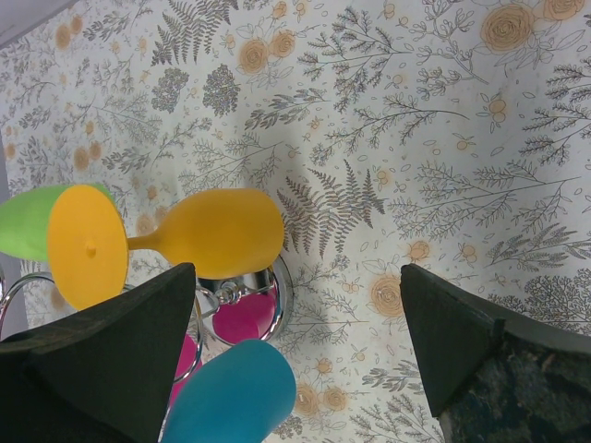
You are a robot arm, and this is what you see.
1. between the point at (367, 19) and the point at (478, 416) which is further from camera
The point at (367, 19).
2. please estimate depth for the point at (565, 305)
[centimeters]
30.4 cm.
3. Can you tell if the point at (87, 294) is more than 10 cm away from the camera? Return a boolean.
True
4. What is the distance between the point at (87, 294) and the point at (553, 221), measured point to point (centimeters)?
35.6 cm.
